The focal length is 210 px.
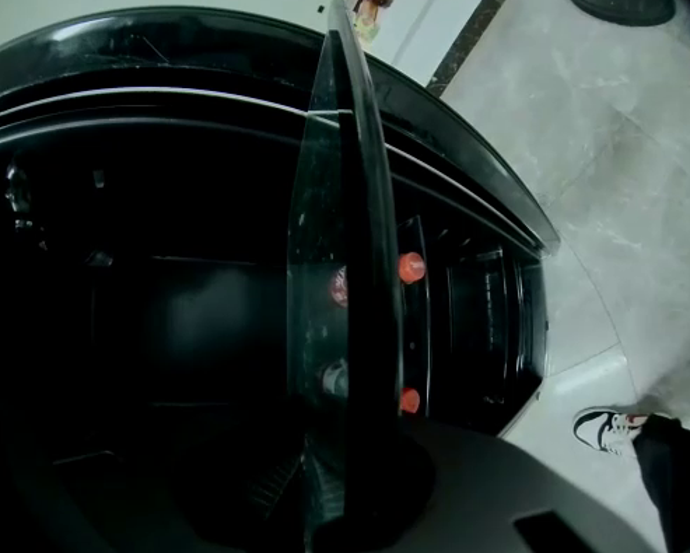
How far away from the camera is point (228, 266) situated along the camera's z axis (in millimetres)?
372

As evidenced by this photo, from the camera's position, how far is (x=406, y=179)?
0.622ft

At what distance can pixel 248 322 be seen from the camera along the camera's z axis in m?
0.370

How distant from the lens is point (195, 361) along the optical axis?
0.307 metres

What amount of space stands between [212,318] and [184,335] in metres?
0.061

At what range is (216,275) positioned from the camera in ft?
1.170

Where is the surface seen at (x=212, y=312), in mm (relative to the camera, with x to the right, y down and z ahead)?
(-244, 67, 340)

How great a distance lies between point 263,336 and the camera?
1.244ft

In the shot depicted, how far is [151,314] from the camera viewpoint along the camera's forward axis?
281 mm

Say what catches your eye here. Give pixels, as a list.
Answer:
- glass shelf (339,252)

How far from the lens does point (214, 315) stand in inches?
13.46

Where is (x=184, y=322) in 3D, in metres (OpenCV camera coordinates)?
(-0.288, 0.082, 0.310)
